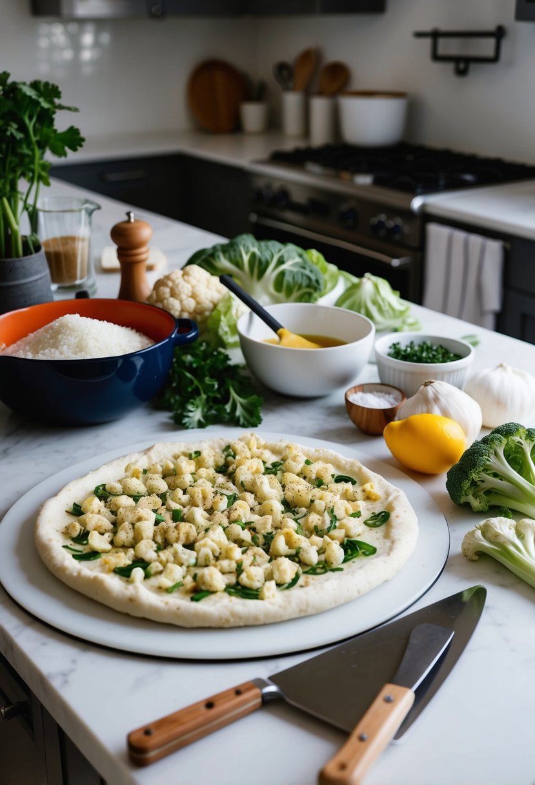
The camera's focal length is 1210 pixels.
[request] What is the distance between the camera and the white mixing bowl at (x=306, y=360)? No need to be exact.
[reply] 52in
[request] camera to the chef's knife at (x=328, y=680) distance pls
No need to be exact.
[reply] 37in
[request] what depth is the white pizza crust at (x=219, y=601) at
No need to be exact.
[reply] 39in
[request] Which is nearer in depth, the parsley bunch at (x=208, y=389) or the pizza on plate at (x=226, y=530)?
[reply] the pizza on plate
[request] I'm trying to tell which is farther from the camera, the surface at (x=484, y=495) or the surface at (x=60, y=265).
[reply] the surface at (x=60, y=265)
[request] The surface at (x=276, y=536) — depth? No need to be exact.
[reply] 41in
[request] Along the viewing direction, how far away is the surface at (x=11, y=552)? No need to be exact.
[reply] 43in
